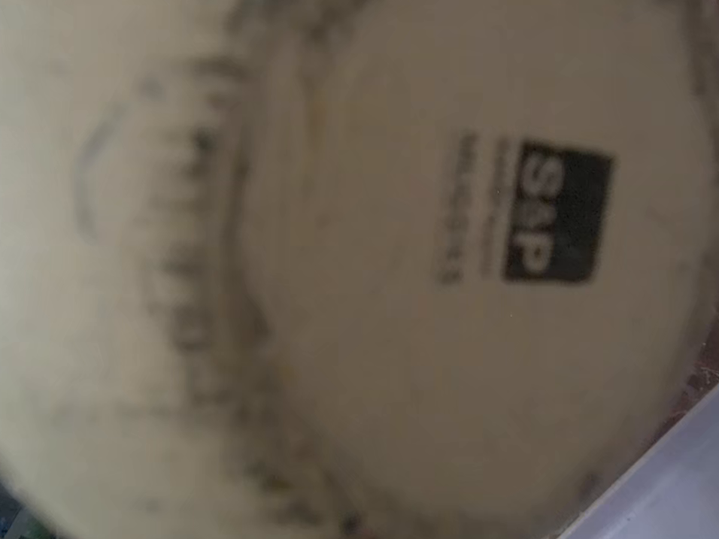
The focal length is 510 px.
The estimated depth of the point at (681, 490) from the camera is 239 millimetres.
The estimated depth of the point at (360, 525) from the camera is 54 millimetres.
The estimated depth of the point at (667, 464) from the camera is 247 millimetres.
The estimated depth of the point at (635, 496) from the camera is 253 millimetres.
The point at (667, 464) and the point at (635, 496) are 22 millimetres apart.
